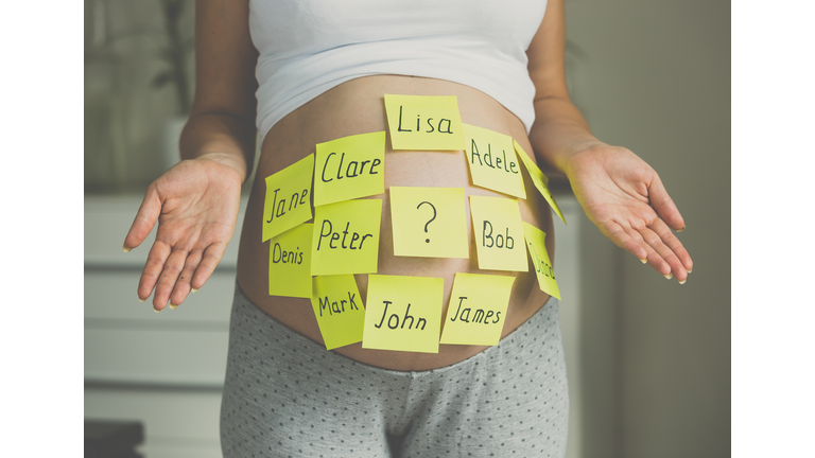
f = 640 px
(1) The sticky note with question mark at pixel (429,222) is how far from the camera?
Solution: About 61.3 cm.
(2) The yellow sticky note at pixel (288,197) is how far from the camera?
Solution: About 64.6 cm.
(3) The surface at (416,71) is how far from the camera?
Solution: About 67.2 cm.
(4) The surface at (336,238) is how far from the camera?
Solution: About 61.8 cm.
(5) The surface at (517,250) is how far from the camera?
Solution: About 63.7 cm.
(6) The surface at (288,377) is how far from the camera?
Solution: About 64.3 cm.
